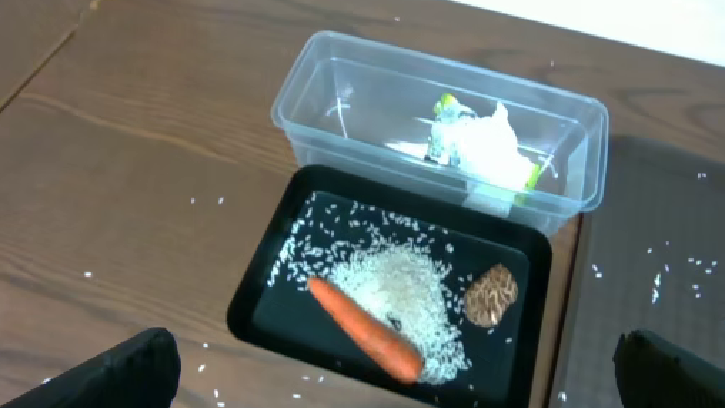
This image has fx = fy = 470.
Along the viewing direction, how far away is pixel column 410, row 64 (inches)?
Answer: 19.5 inches.
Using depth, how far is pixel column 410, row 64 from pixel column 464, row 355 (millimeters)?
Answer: 303 millimeters.
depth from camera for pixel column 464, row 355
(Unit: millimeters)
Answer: 430 millimeters.
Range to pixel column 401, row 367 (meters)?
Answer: 0.409 meters.
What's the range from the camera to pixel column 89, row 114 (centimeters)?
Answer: 57.2 centimeters.
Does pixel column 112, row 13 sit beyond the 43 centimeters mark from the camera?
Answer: Yes.
